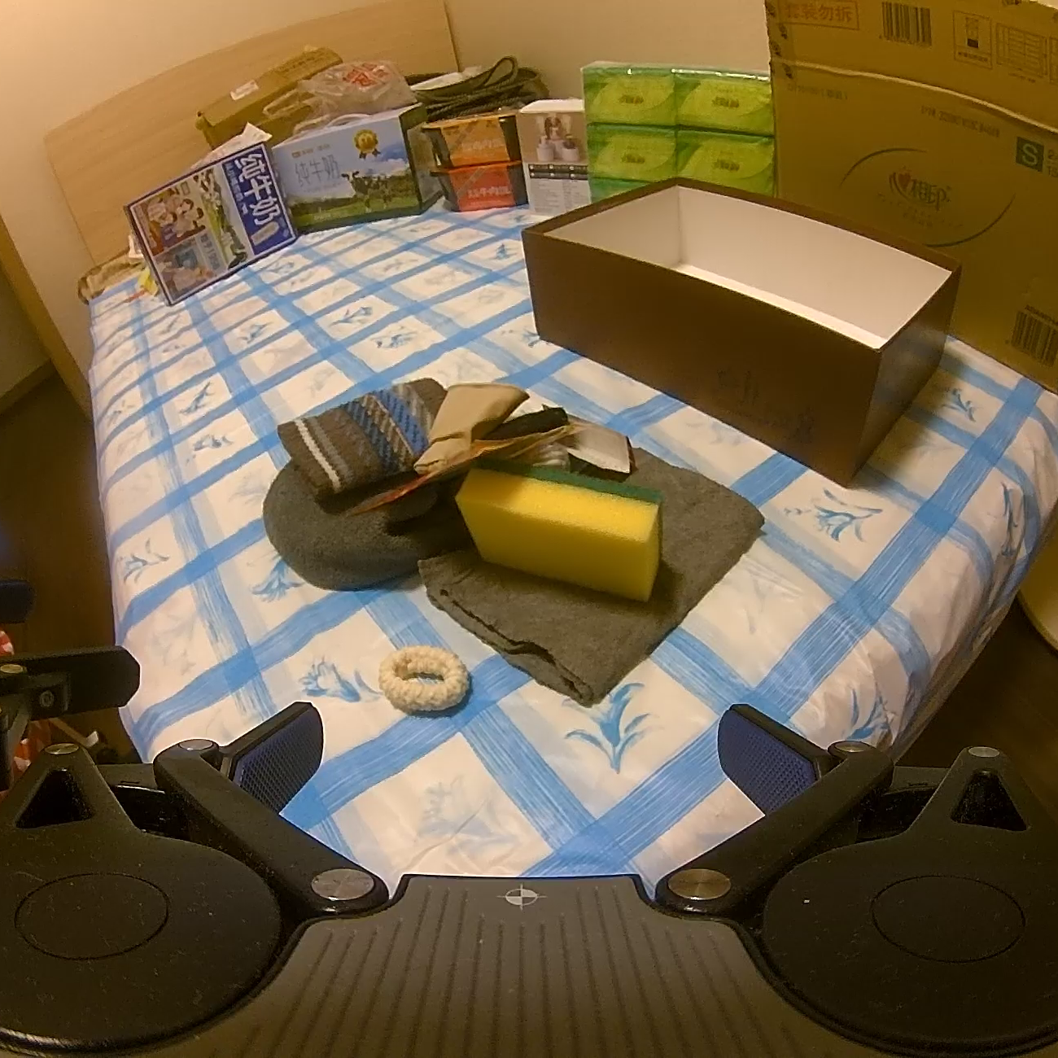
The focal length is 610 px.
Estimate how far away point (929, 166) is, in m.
0.408
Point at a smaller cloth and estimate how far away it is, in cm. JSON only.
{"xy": [369, 439], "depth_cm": 44.6}
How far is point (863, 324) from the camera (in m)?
0.529
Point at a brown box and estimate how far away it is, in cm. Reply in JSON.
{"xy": [795, 325], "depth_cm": 35.4}
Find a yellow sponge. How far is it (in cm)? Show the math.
Location: (532, 519)
Edge pixels: (457, 504), (659, 548)
Size in pixels = sqrt((659 - 457)^2 + (548 - 504)^2) = 207 px
Physical size ≈ 11.6 cm
Distance from the camera = focal length * physical size / size in pixels = 610 * 11.6 / 207 = 34.2 cm
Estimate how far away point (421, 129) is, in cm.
89.2
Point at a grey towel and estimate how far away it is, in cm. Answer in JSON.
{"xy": [578, 640], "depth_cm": 33.9}
